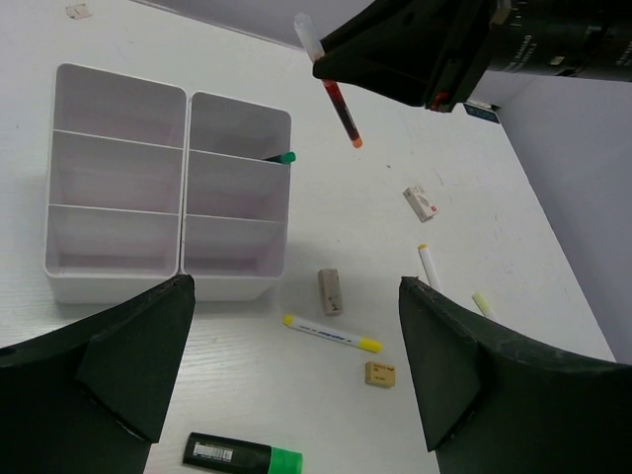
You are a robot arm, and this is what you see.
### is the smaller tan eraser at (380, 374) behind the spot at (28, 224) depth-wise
yes

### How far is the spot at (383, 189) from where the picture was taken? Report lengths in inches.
approx. 23.2 inches

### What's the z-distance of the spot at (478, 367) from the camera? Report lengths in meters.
approx. 0.078 meters

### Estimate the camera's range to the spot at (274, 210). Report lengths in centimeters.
approx. 38.8 centimeters

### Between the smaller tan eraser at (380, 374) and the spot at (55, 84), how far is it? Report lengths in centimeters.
approx. 40.2 centimeters

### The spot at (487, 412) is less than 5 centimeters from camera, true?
no

